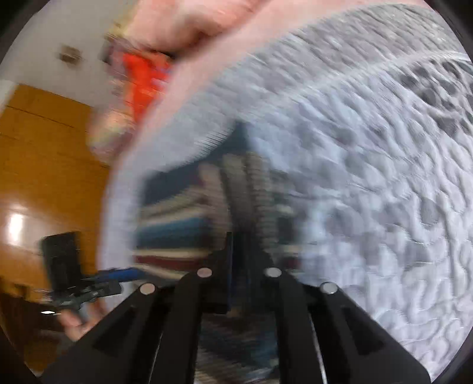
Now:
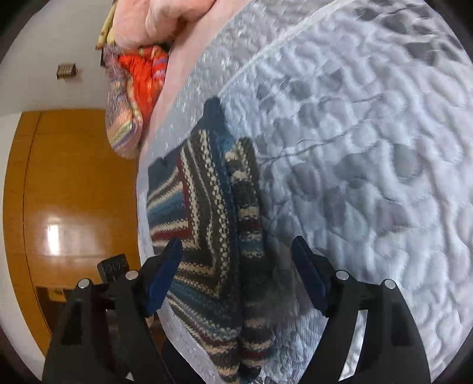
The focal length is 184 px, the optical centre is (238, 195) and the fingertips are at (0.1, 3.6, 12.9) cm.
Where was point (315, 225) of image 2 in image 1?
[354, 264]
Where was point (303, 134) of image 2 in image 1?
[349, 180]
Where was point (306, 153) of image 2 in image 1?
[351, 199]
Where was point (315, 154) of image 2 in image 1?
[359, 201]
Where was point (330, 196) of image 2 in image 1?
[370, 239]
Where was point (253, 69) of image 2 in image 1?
[292, 104]
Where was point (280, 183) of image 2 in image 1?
[320, 224]
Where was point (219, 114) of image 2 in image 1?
[241, 141]
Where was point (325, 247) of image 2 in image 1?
[361, 284]
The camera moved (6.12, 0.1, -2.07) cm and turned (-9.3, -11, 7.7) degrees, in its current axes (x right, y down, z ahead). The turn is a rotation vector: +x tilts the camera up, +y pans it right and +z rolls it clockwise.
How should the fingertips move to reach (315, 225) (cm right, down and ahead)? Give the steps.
In image 1: (354, 264)
Lens distortion: too large to triangulate
Estimated depth ≈ 12.2 cm
Right of the camera ≈ 5.5 cm
Down from the camera ≈ 2.1 cm
From the fingertips = (right, down, depth) − fingertips = (5.5, 2.1, 12.2) − (0.1, 3.6, 12.9) = (5.4, -1.5, -0.7) cm
Between the fingers? no
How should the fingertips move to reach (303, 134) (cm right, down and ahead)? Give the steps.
In image 1: (349, 180)
Lens distortion: too large to triangulate
Estimated depth ≈ 13.0 cm
Right of the camera ≈ 5.0 cm
Down from the camera ≈ -4.7 cm
From the fingertips = (right, down, depth) − fingertips = (5.0, -4.7, 13.0) − (0.1, 3.6, 12.9) = (4.9, -8.3, 0.1) cm
Between the fingers? no
